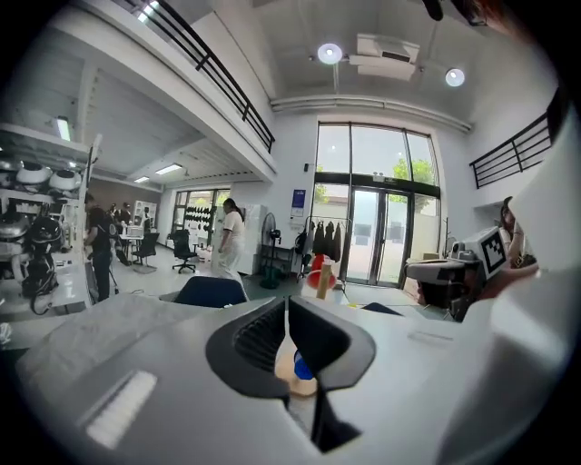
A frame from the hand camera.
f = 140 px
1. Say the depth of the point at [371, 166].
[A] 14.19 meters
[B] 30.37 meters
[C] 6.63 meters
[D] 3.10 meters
[D] 3.10 meters
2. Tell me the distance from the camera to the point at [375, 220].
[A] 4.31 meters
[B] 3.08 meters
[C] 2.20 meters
[B] 3.08 meters
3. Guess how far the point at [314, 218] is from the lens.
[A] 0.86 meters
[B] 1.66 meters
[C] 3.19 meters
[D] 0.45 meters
[C] 3.19 meters
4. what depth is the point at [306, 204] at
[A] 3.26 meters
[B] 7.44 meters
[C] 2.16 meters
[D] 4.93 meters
[A] 3.26 meters
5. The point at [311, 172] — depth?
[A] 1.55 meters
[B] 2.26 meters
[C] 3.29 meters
[C] 3.29 meters
